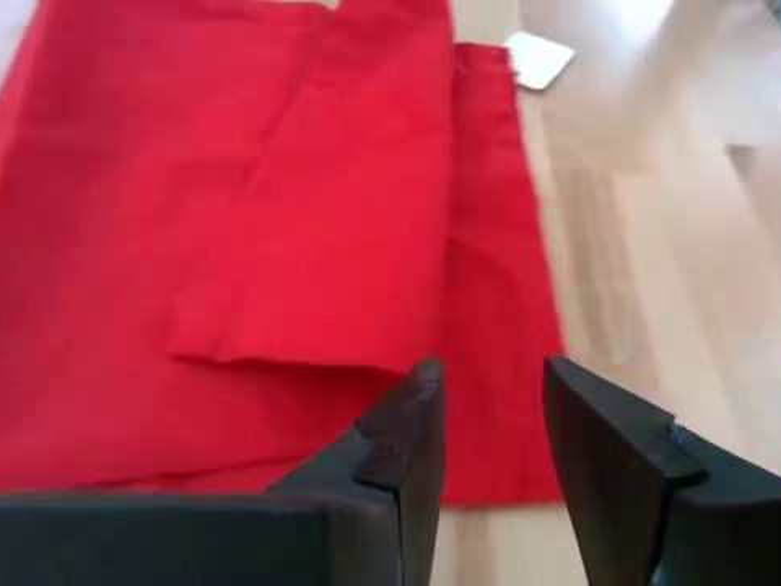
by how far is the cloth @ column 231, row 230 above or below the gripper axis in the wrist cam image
Looks like 1.6 cm up.
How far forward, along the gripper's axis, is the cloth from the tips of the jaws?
It's 8.0 cm.
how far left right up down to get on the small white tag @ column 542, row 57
Jog 4.2 cm to the right and 8.1 cm up.
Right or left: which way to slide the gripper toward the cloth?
Hmm, left.
